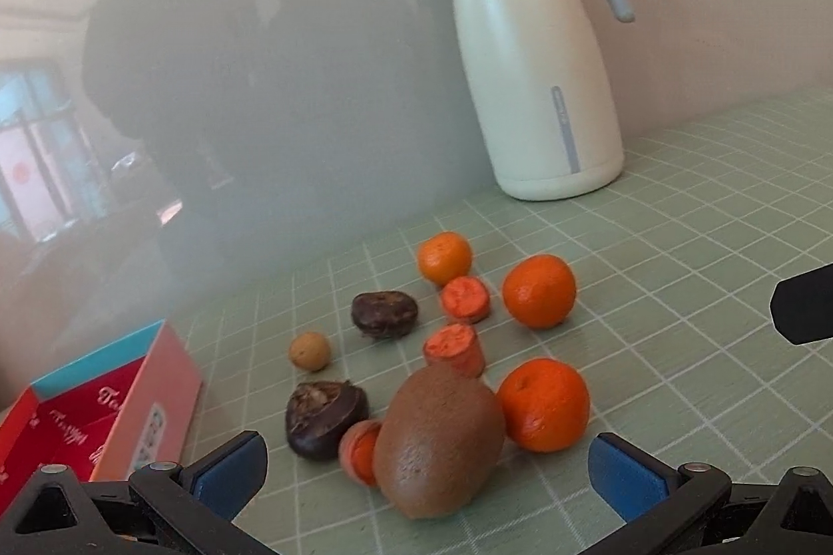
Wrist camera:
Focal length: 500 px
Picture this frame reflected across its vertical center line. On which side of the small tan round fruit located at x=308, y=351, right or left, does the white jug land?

left

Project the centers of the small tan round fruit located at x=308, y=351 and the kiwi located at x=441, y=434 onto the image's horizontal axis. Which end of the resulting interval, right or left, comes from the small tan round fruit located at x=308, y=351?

left

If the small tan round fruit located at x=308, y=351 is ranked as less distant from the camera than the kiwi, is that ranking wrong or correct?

wrong

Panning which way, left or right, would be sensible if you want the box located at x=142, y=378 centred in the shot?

left

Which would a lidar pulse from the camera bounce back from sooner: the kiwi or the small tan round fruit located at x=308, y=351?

the kiwi

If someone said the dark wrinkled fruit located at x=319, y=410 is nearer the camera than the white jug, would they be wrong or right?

right

